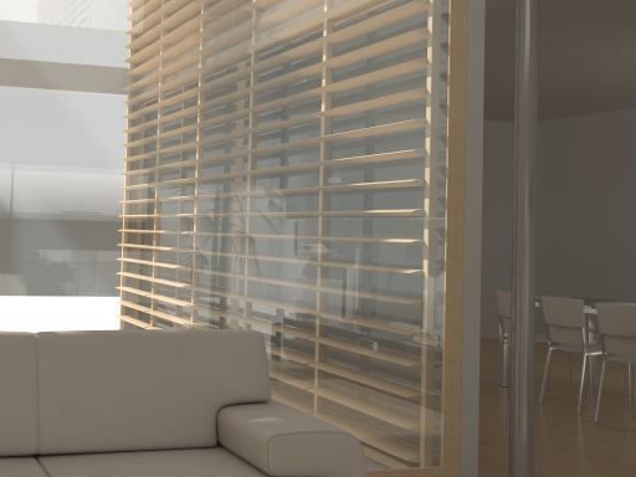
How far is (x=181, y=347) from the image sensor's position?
4.17m

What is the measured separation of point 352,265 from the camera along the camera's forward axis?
5.34 metres

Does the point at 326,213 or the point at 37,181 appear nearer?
the point at 37,181

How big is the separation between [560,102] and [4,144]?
8.23 m

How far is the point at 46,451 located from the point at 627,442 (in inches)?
167

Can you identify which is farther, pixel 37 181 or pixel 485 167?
pixel 485 167

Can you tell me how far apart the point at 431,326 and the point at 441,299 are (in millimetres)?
139

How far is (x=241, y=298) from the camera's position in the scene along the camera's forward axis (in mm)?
5128

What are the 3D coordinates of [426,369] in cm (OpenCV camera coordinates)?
(53, 64, 551)

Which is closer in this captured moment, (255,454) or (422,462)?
(255,454)

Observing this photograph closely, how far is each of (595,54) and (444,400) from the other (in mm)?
4175

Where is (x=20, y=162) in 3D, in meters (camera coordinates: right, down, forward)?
(-1.29, -0.33, 4.73)

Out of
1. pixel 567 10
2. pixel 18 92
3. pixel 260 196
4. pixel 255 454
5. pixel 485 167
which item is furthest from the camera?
pixel 485 167

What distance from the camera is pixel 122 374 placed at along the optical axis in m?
4.04

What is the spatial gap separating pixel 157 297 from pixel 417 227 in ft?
4.45

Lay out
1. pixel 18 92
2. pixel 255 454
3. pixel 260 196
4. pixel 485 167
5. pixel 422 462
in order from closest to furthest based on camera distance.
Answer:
1. pixel 255 454
2. pixel 18 92
3. pixel 260 196
4. pixel 422 462
5. pixel 485 167

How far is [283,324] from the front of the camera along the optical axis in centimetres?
521

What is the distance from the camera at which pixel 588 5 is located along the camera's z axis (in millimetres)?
6885

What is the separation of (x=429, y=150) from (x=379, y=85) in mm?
418

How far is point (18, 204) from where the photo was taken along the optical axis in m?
4.72

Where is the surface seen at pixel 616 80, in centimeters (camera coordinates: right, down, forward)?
(272, -145, 1009)

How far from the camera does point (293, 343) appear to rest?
5.23 m

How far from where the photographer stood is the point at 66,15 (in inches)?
189
